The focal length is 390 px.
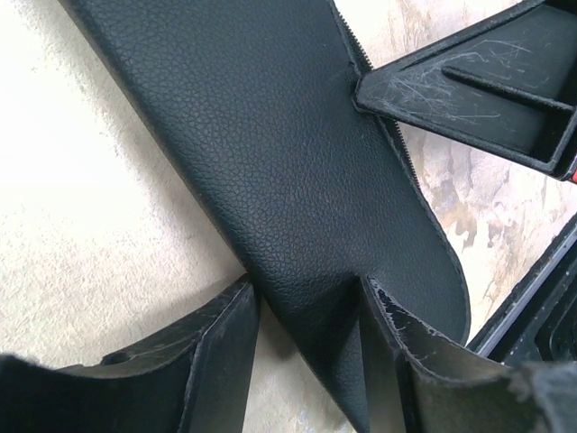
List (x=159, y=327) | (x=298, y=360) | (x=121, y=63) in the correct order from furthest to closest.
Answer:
(x=298, y=360) > (x=159, y=327) > (x=121, y=63)

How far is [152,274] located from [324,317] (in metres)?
0.064

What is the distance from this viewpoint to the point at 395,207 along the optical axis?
172 mm

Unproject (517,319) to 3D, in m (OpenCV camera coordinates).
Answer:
(0.162, 0.073, 0.257)

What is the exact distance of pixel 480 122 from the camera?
0.480 ft

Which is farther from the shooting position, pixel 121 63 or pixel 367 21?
pixel 367 21

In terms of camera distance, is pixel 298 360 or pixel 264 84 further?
pixel 298 360

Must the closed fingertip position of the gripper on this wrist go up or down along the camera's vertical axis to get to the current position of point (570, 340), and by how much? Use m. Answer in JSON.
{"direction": "down", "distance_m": 0.069}

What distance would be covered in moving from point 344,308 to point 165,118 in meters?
0.096

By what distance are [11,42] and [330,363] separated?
147 mm

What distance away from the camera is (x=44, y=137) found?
4.80 inches

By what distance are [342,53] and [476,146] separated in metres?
0.066

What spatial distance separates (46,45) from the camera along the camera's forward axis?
12.3cm

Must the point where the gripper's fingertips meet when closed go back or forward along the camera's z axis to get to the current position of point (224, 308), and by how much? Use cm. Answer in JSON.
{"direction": "back", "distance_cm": 4.2}

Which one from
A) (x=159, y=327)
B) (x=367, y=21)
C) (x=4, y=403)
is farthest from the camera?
(x=367, y=21)

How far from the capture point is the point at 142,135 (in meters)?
0.136

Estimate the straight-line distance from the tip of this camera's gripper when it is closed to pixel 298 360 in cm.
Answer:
3.9

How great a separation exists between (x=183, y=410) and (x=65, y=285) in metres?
0.074

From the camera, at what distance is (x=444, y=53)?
14.4 centimetres

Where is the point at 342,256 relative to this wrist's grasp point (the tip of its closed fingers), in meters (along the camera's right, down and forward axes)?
(0.014, -0.009, 0.007)

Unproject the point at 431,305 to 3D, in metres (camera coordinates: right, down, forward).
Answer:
(0.070, 0.044, 0.183)

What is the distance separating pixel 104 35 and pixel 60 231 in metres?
0.058

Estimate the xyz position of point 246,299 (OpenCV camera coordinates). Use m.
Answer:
(-0.012, 0.026, 0.120)

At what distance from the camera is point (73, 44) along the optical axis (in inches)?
4.97

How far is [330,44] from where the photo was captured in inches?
6.13

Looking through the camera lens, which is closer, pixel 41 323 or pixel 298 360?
pixel 41 323

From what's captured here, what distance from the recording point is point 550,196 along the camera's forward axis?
28.3cm
